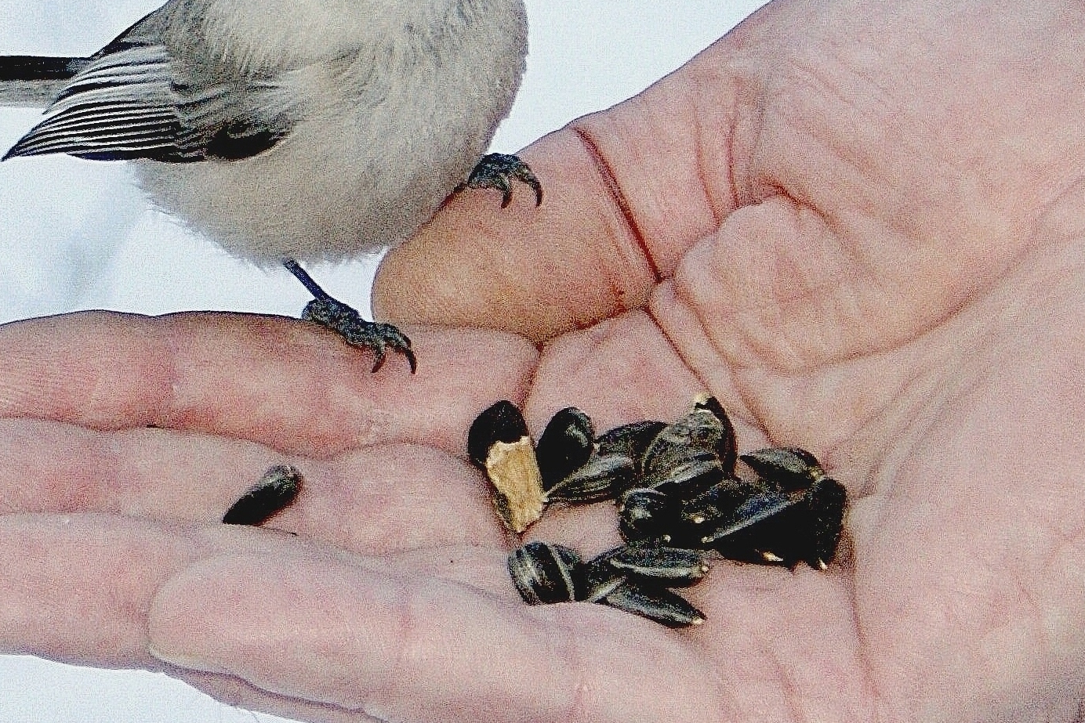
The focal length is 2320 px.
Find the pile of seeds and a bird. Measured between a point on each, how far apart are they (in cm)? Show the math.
Pile of seeds: at (654, 504), depth ≈ 25.9 cm
Bird: at (296, 69), depth ≈ 29.8 cm
Offset in the image plane ≈ 6.6 cm
Depth offset = 29.8 - 25.9 = 3.9 cm
Distance = sqrt(offset in the image plane^2 + depth offset^2) = sqrt(6.6^2 + 3.9^2) = 7.7 cm
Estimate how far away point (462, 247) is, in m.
0.311
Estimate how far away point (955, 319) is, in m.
0.264
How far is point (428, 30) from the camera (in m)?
0.293
